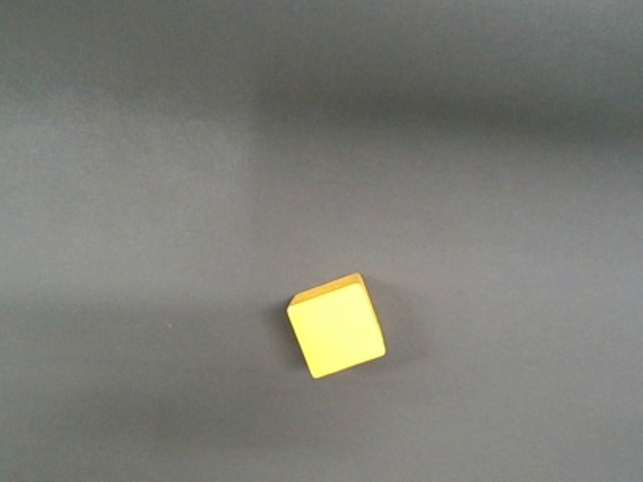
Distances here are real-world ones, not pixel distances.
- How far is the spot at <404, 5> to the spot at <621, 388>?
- They're about 308 millimetres apart.
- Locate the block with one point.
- <338, 326>
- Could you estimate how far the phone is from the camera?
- I can't answer that: there isn't a phone in the photo.
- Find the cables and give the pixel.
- I can't spot any cables.
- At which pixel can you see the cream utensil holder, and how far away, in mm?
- I don't see any cream utensil holder in this image.
